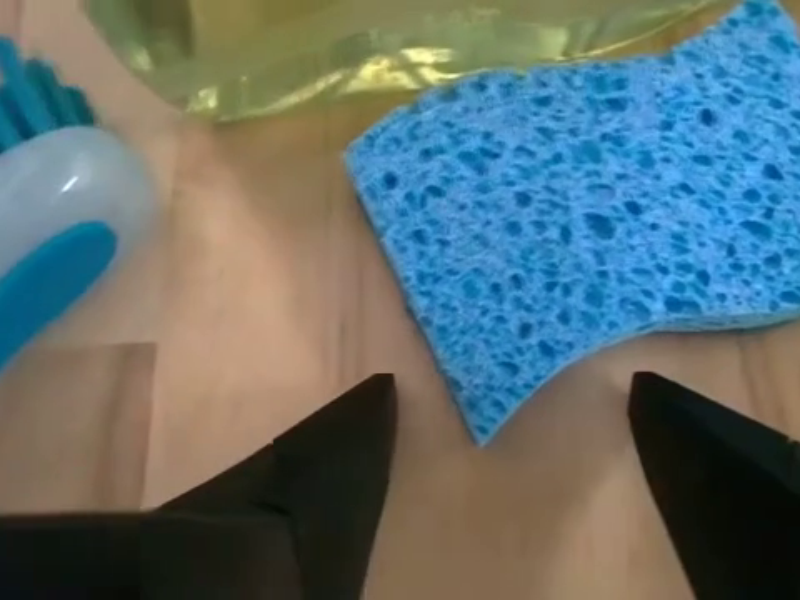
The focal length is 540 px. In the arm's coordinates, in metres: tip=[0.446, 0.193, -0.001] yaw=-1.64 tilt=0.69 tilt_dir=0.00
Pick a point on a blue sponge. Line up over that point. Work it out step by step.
Blue sponge: pixel (677, 192)
Spot straight below the gripper: (521, 392)
Error right in the image ≈ 0.031 m
Error up in the image ≈ 0.036 m
Image right, in the arm's axes = (cos(yaw), sin(yaw)) = (cos(-1.64), sin(-1.64)) = (-0.069, -0.998)
Image up, in the arm's axes = (-sin(yaw), cos(yaw)) = (0.998, -0.069)
Move = error right × image right + error up × image up = 0.031 × (-0.069, -0.998) + 0.036 × (0.998, -0.069) = (0.034, -0.033) m
Target = tip + move = (0.446, 0.193) + (0.034, -0.033) = (0.480, 0.160) m
Distance to move = √(0.034² + (-0.033)²) = 0.047 m
Lined up before moving (within 0.02 m)? 0.047 ≥ 0.02, so no
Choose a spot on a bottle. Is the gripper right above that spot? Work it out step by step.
Bottle: pixel (239, 59)
Spot straight below the gripper: (521, 392)
Error right in the image ≈ -0.066 m
Error up in the image ≈ 0.080 m
Image right, in the arm's axes = (cos(yaw), sin(yaw)) = (cos(-1.64), sin(-1.64)) = (-0.069, -0.998)
Image up, in the arm's axes = (-sin(yaw), cos(yaw)) = (0.998, -0.069)
Move = error right × image right + error up × image up = -0.066 × (-0.069, -0.998) + 0.080 × (0.998, -0.069) = (0.084, 0.060) m
Target = tip + move = (0.446, 0.193) + (0.084, 0.060) = (0.530, 0.253) m
Distance to move = √(0.084² + 0.060²) = 0.103 m
Lined up (within 0.02 m)? 0.103 ≥ 0.02, so no
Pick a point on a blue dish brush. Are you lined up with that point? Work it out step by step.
Blue dish brush: pixel (39, 185)
Spot straight below the gripper: (521, 392)
Error right in the image ≈ -0.088 m
Error up in the image ≈ 0.034 m
Image right, in the arm's axes = (cos(yaw), sin(yaw)) = (cos(-1.64), sin(-1.64)) = (-0.069, -0.998)
Image up, in the arm's axes = (-sin(yaw), cos(yaw)) = (0.998, -0.069)
Move = error right × image right + error up × image up = -0.088 × (-0.069, -0.998) + 0.034 × (0.998, -0.069) = (0.040, 0.085) m
Target = tip + move = (0.446, 0.193) + (0.040, 0.085) = (0.486, 0.278) m
Distance to move = √(0.040² + 0.085²) = 0.094 m
Lined up (within 0.02 m)? 0.094 ≥ 0.02, so no
